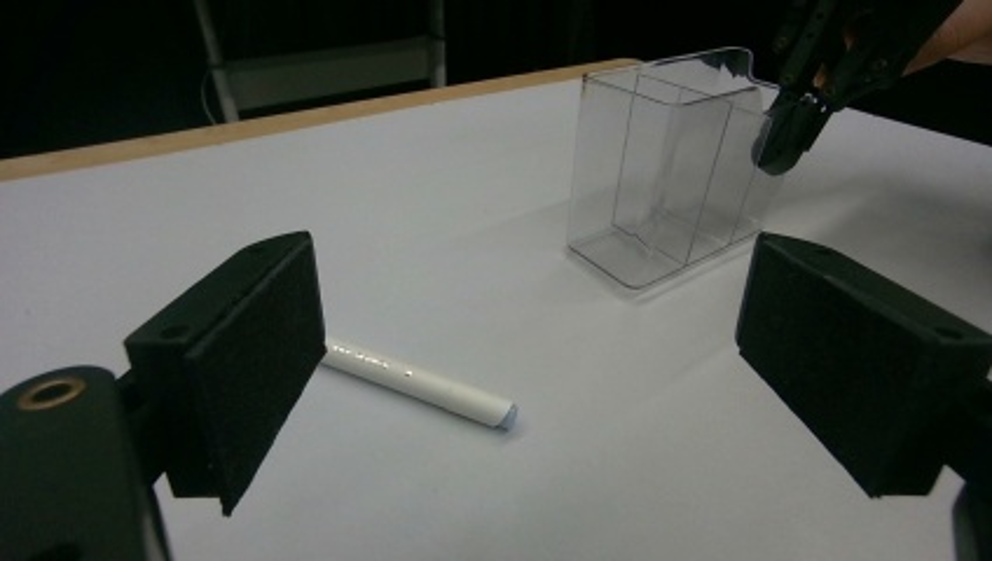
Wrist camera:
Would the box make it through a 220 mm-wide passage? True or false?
True.
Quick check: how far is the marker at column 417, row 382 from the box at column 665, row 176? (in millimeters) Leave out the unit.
147
